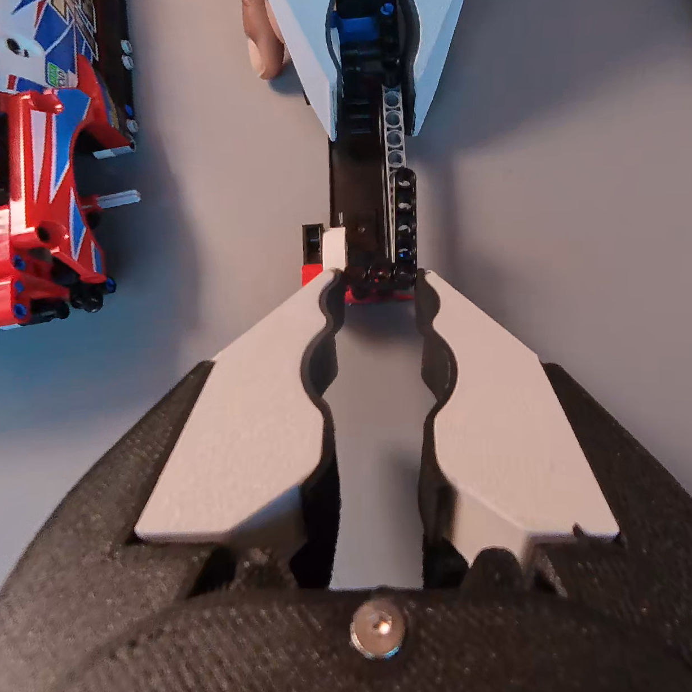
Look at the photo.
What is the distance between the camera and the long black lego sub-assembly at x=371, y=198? That's 17.0 cm.
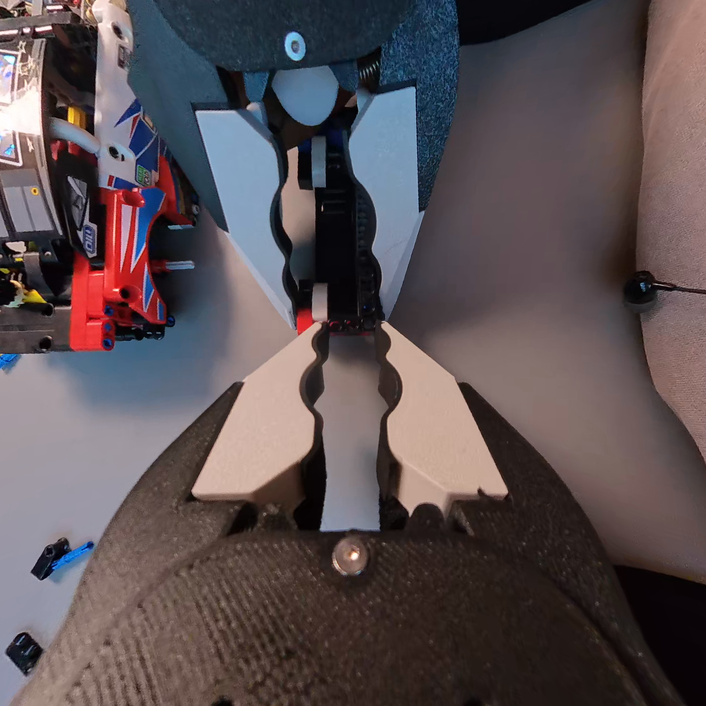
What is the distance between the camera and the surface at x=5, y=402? That's 19.2 cm.
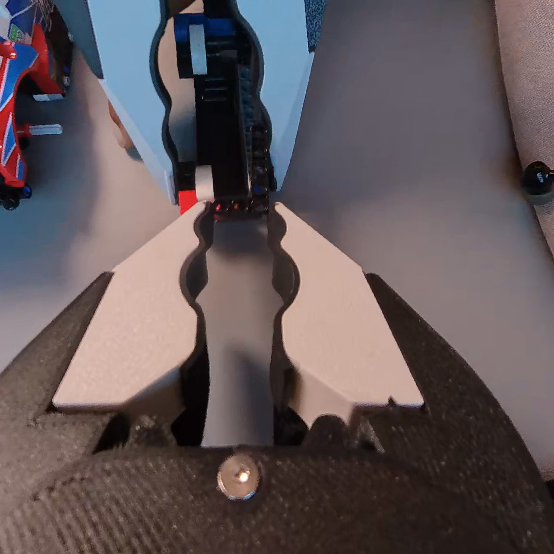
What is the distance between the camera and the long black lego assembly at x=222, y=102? That's 17.1 cm.
